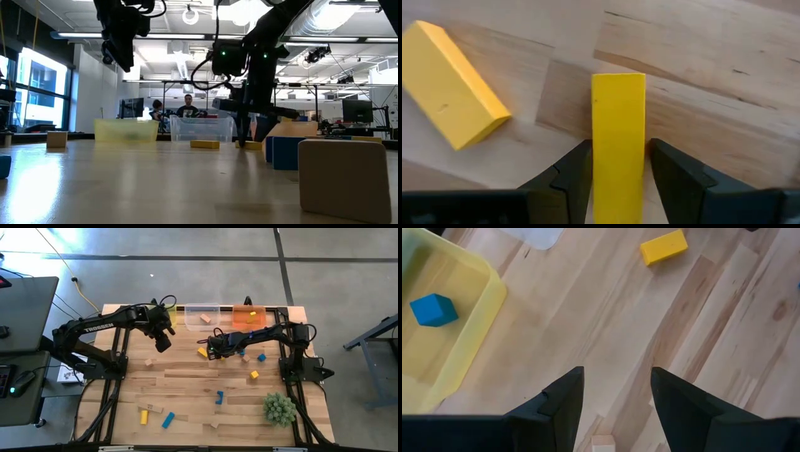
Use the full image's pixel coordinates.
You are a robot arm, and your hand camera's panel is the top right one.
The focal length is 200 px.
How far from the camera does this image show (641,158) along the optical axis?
0.096 metres

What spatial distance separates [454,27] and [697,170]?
0.140 m

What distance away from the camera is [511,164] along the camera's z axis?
0.389 feet

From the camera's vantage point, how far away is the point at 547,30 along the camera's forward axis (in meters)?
0.108

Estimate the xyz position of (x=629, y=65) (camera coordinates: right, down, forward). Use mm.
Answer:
(15, -24, 106)

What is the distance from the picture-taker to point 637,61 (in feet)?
0.347

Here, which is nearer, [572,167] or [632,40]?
[572,167]

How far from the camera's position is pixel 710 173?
6.6 centimetres

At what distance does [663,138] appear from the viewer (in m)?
0.109

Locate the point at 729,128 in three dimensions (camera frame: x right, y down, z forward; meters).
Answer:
(0.067, 0.009, 0.105)

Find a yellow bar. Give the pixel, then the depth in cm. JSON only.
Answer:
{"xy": [618, 143], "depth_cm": 9.5}

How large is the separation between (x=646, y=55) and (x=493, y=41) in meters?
0.084

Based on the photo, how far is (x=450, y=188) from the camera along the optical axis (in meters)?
0.124

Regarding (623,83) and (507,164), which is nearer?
(623,83)

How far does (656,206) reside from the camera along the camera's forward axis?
11.3cm

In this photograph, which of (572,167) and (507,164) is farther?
(507,164)

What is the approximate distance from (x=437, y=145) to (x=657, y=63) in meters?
0.136

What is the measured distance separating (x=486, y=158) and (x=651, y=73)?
10.6 centimetres
